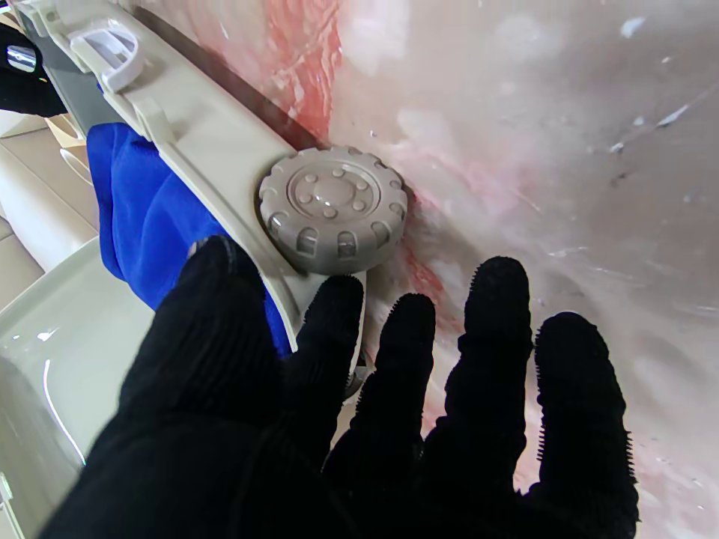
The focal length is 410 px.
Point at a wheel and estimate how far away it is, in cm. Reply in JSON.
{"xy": [332, 209], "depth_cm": 15.0}
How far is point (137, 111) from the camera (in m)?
0.180
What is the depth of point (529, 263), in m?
0.143
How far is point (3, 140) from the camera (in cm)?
60.5
